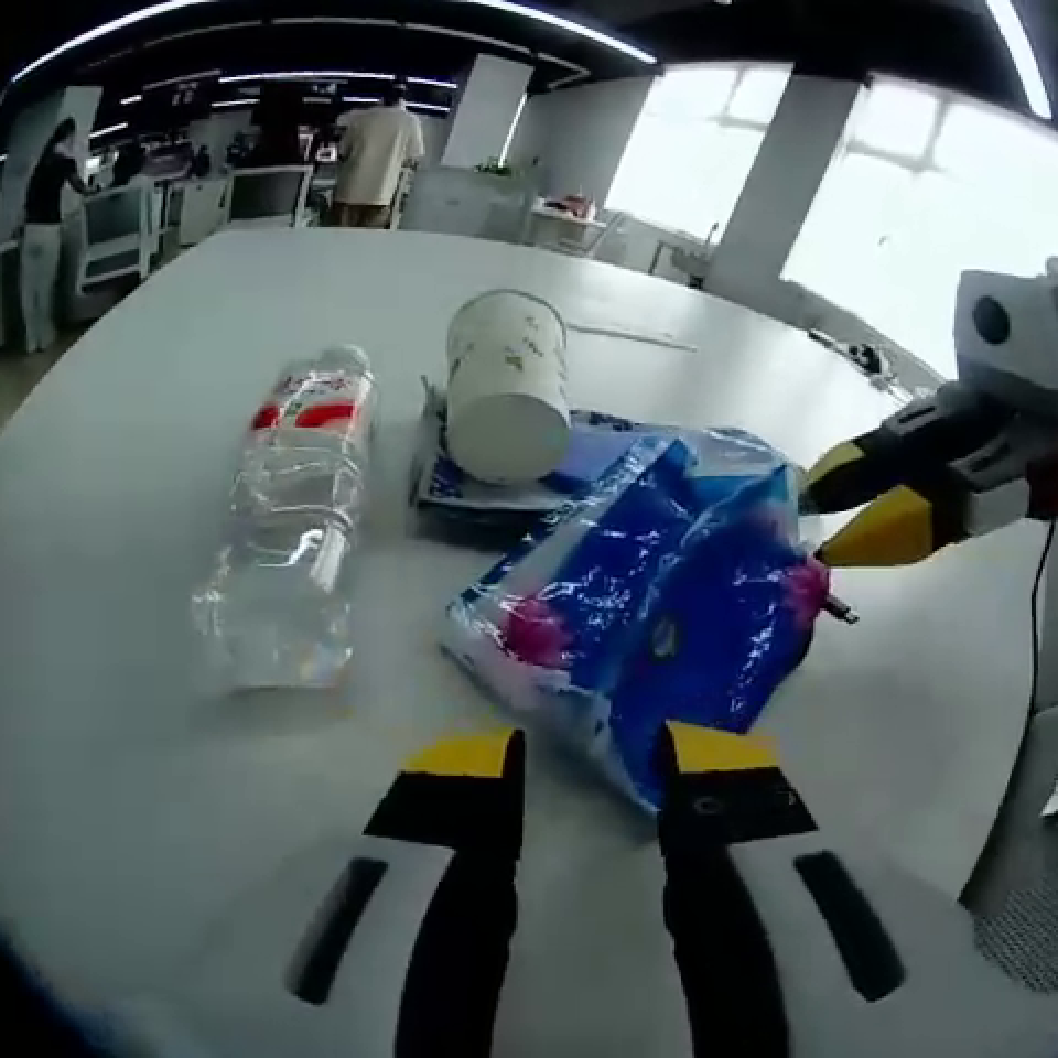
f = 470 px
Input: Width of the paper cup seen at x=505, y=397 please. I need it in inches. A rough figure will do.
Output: 2 inches.
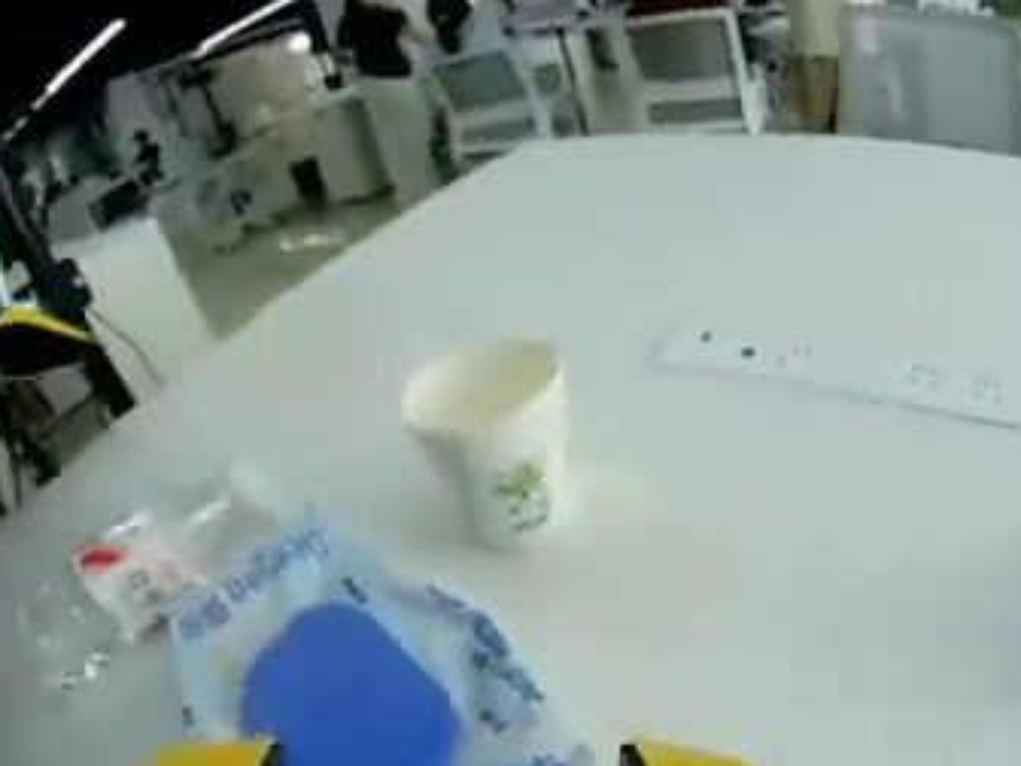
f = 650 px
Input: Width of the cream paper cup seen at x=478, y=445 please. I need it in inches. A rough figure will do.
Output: 2 inches.
